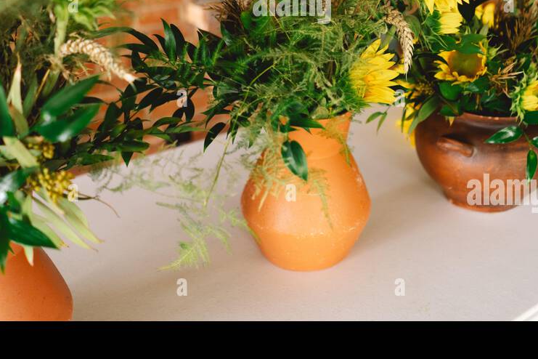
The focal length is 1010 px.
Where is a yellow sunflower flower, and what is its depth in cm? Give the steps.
Pixel: (375, 75)
Edges: (375, 41), (375, 102)
Size in the image = 102 - 41 = 61 px
Physical size ≈ 7.9 cm
Distance from the camera = focal length × physical size / size in the image = 1010 × 7.9 / 61 = 130.8 cm
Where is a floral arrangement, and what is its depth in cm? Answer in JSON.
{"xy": [512, 62], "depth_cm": 146.6}
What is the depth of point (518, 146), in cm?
147.4
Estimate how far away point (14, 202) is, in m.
1.07
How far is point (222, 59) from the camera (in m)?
1.32
